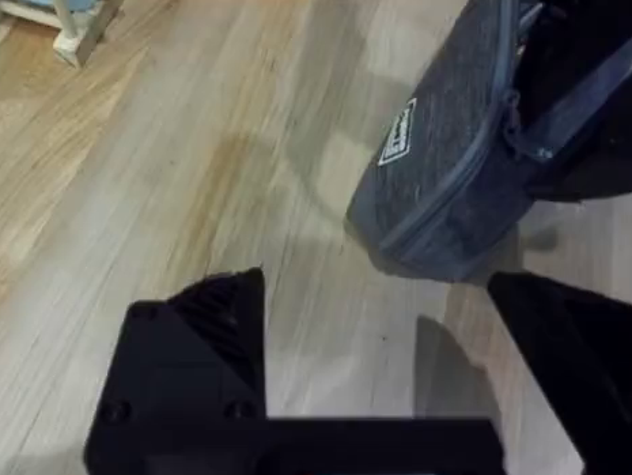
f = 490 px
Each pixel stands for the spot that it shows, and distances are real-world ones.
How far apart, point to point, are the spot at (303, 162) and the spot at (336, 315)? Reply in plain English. They're about 98 millimetres apart.
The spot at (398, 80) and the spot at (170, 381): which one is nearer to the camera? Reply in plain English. It's the spot at (170, 381).
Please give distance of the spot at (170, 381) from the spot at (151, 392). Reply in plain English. My estimate is 5 millimetres.
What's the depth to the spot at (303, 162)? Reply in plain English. Close to 309 millimetres.
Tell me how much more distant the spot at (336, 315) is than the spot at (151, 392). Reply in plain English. My estimate is 172 millimetres.
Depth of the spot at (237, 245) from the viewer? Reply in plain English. The camera is 279 millimetres from the spot at (237, 245).
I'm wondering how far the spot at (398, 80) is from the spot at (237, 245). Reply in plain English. Around 166 millimetres.
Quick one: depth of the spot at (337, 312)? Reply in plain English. I'd say 273 millimetres.
